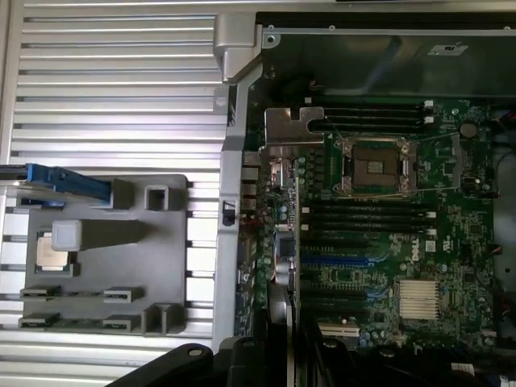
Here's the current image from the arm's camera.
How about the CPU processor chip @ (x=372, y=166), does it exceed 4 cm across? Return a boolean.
True

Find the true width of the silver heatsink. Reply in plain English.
The true width of the silver heatsink is 4.5 cm.

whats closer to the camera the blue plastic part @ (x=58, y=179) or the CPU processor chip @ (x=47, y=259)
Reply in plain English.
In this photo, of the blue plastic part @ (x=58, y=179) and the CPU processor chip @ (x=47, y=259), the one closer to the camera is the blue plastic part.

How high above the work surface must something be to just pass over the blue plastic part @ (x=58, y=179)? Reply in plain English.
Measured up from the work surface, the highest point of the blue plastic part @ (x=58, y=179) is at 16.4 cm.

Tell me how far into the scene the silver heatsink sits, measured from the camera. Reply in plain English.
The range from the camera to the silver heatsink is 37.2 cm.

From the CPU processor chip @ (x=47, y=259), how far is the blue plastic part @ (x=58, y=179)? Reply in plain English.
The Euclidean distance from the CPU processor chip @ (x=47, y=259) to the blue plastic part @ (x=58, y=179) measures 16.8 cm.

